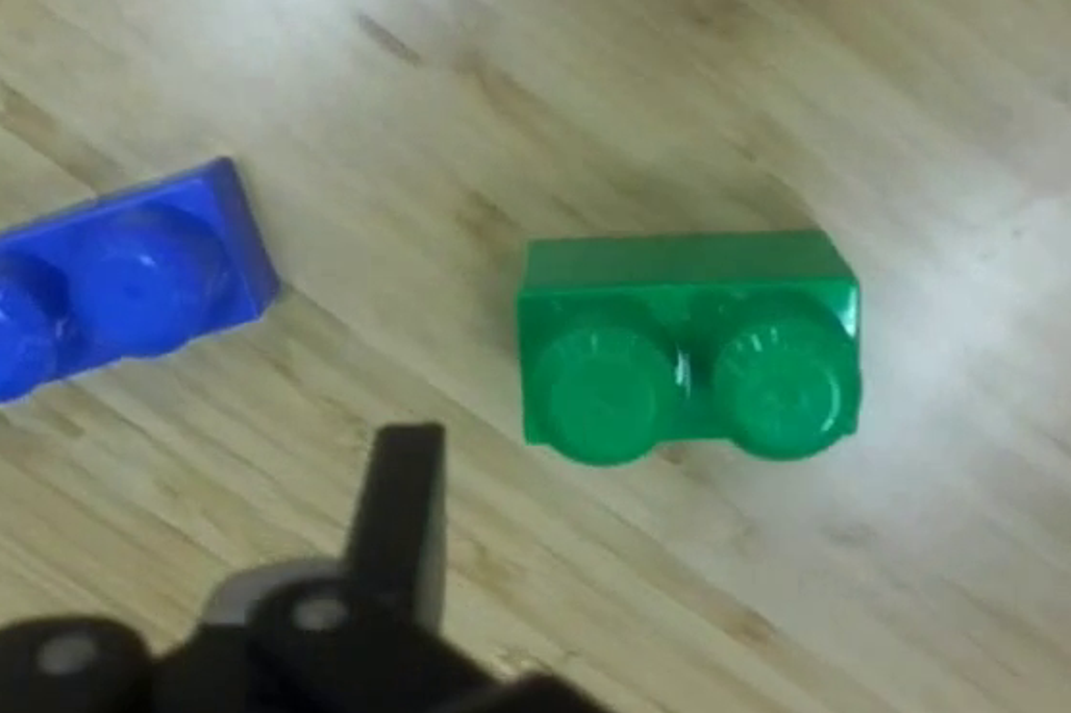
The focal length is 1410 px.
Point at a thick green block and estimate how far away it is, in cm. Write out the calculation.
Position in the image: (681, 329)
Endpoints: (520, 353), (856, 343)
Apparent size = √((856 - 520)² + (353 - 343)²) = 336 px
Real size ≈ 5.8 cm
Distance = focal length × real size / apparent size = 1410 × 5.8 / 336 = 24.3 cm
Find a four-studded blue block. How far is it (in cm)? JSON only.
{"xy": [125, 275], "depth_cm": 26.7}
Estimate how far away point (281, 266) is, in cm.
30.2
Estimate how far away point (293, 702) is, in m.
0.11
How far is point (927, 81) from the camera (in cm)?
28.8
